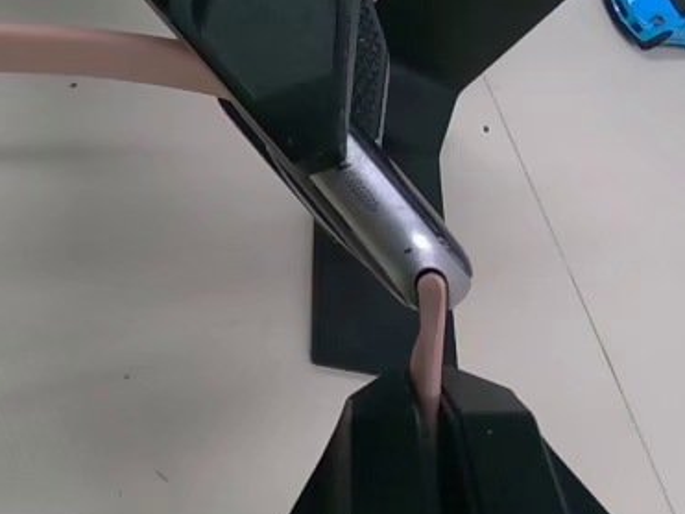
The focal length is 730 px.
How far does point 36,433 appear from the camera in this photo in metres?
0.16

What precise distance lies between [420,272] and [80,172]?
13.5cm

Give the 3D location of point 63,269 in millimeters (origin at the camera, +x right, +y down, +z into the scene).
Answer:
(-71, 3, 183)

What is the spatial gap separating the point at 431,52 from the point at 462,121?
5.1cm

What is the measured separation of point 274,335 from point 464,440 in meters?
0.14

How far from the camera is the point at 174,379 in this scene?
18.7 cm

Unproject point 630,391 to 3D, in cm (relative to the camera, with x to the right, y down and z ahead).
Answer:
(11.9, 5.5, 29.3)

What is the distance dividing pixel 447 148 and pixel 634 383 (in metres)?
0.12

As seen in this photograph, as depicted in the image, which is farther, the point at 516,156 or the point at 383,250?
the point at 516,156

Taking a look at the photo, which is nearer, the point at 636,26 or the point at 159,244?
the point at 159,244

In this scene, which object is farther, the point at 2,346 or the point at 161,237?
the point at 161,237

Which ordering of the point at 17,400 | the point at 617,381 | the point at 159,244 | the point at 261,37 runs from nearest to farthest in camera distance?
the point at 261,37, the point at 17,400, the point at 159,244, the point at 617,381

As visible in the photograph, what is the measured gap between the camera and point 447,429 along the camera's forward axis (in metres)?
0.07

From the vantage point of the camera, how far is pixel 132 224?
19.9cm

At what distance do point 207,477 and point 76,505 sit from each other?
0.110ft

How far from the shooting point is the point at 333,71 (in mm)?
79

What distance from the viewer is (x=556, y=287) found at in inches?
11.43

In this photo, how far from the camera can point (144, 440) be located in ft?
0.58

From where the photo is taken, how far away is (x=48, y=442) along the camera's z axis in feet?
0.54

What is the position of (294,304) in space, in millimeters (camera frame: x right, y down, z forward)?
(-15, 14, 218)

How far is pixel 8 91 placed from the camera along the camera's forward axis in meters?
0.19

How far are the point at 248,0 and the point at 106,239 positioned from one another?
127 mm

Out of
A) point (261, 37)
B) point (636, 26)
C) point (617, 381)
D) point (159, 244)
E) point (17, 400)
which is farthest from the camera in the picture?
point (636, 26)
